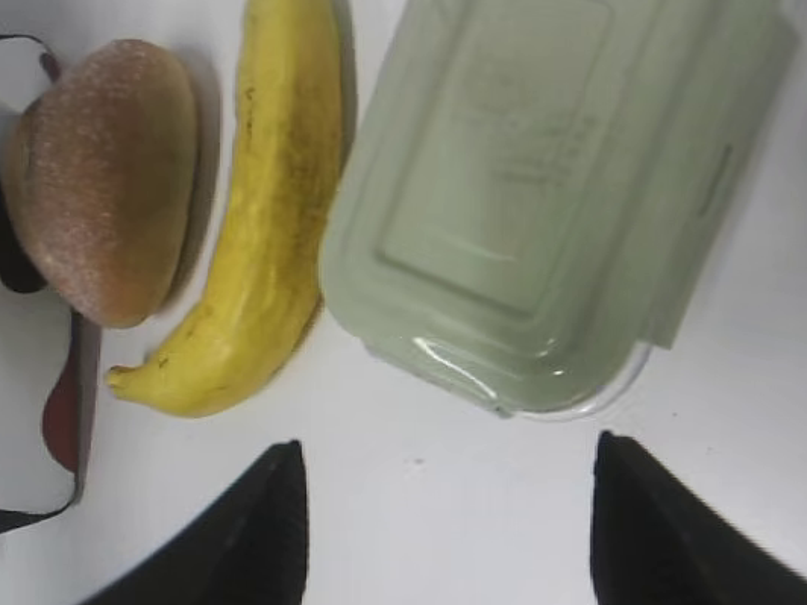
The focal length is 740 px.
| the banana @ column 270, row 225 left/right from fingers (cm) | left: 5.8 |
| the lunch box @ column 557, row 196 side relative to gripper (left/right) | right |
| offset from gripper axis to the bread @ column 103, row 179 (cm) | left: 12.1, up: 1.1 |
